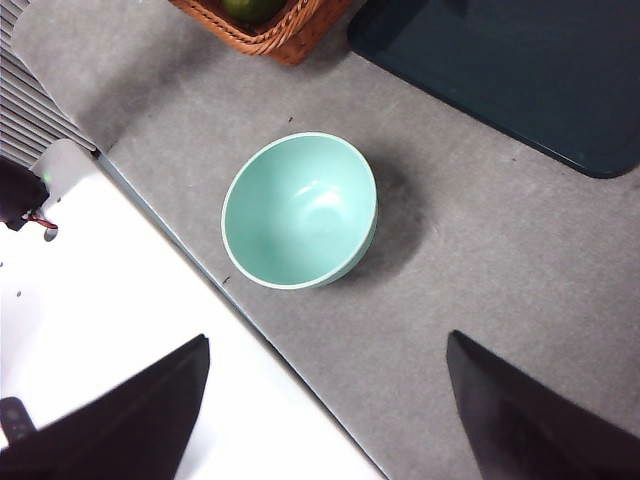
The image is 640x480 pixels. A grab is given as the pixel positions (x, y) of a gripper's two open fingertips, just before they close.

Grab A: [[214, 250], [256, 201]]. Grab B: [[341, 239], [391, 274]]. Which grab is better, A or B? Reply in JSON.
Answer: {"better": "B", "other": "finger_hits_object"}

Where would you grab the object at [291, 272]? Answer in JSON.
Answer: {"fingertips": [[323, 207], [394, 150]]}

